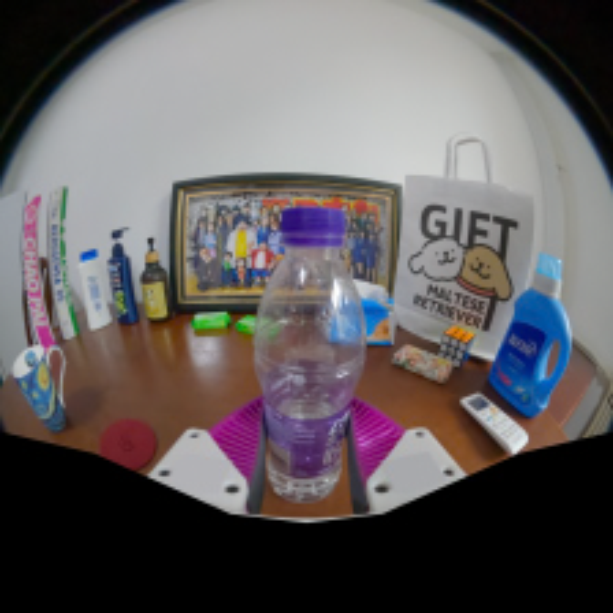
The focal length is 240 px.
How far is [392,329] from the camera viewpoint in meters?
0.446

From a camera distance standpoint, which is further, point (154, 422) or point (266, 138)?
point (266, 138)

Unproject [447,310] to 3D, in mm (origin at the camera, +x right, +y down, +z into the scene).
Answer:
(282, 11, 425)

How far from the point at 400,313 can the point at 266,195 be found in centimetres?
43.0

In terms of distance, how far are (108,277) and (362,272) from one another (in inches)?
28.42

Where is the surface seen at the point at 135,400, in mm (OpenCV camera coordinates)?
(-250, 139, 256)

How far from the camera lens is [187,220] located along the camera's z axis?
1.731ft

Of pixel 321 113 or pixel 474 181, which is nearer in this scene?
pixel 474 181

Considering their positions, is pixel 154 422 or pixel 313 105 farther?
pixel 313 105

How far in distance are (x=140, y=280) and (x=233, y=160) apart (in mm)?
402

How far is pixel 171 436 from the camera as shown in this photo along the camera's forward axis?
0.713 feet

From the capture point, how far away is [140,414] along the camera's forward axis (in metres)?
0.235

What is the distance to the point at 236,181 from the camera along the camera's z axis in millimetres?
514

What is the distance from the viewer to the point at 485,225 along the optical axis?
0.332m

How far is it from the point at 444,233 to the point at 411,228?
3.10 inches

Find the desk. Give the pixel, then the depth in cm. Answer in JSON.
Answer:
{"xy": [165, 384], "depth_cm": 30.7}

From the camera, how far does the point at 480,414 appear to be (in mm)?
230

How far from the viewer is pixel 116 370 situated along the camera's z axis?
0.307m
